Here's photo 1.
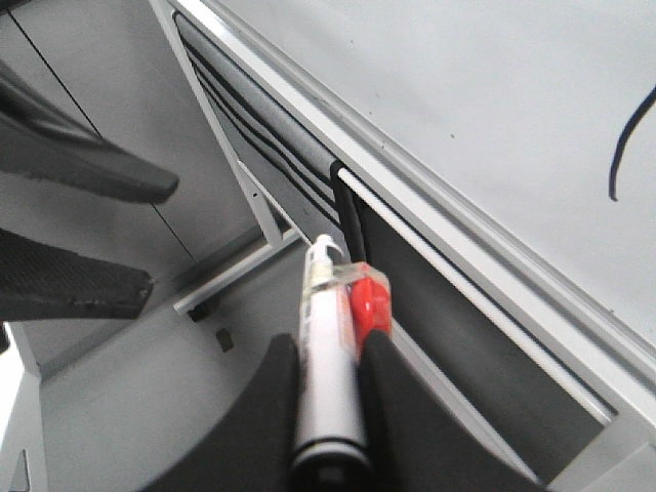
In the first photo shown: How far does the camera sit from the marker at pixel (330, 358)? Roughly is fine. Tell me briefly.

Approximately 4 inches.

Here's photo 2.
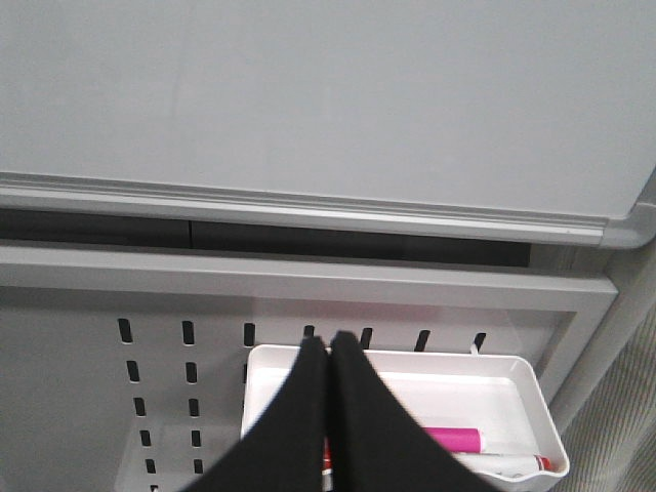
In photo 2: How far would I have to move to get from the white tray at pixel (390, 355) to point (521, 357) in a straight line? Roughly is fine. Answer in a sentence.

They're about 4 inches apart.

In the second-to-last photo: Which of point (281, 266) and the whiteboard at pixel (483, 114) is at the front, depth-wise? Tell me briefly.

Closer: the whiteboard at pixel (483, 114)

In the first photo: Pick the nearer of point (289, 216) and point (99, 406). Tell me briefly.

Going with point (289, 216).

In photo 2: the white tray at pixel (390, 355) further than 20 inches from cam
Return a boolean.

False

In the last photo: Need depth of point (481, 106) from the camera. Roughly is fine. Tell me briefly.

9 inches from the camera.

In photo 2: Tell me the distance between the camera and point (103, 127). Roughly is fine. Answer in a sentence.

The depth is 9 inches.

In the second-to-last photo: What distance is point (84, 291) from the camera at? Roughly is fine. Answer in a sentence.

It's about 5 inches away.

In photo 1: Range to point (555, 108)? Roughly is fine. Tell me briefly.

Depth: 8 inches.

